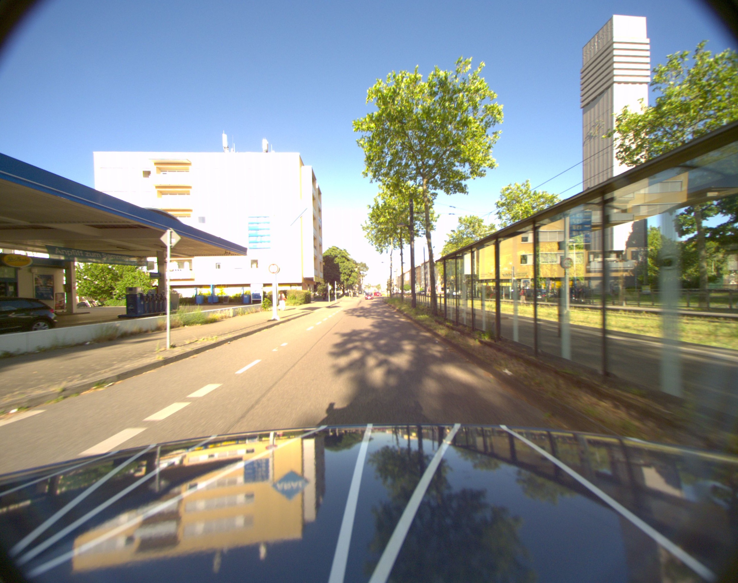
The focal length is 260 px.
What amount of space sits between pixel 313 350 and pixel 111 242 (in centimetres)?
1574

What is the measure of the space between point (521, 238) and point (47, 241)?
22.6 m

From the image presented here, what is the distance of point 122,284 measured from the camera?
28818 mm

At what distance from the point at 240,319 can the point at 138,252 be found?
10.7m

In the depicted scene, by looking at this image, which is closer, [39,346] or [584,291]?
[39,346]

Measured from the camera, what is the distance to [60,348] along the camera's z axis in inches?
281

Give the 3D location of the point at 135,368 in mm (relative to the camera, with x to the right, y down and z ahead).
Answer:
(-5190, 1626, 5717)

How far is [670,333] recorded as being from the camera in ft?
8.08

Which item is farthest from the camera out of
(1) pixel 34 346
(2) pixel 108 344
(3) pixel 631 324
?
(3) pixel 631 324

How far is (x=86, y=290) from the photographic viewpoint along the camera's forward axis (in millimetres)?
27921

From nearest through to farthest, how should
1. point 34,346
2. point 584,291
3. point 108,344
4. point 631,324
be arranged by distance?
point 34,346 → point 108,344 → point 631,324 → point 584,291

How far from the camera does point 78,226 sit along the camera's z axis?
11209 mm

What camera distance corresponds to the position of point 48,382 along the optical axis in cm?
485

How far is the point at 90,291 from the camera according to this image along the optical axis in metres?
28.5

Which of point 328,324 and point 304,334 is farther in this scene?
point 328,324

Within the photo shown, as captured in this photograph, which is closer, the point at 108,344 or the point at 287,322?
the point at 108,344

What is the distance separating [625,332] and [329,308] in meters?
23.3

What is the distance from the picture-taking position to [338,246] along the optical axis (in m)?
70.4

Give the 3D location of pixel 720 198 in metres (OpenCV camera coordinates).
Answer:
(4.32, -1.18, 3.20)

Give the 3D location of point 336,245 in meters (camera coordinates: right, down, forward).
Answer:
(-9.18, -13.19, 70.22)

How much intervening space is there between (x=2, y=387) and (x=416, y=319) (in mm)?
11783

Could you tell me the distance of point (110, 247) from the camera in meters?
16.4

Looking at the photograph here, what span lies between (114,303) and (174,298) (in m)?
17.8
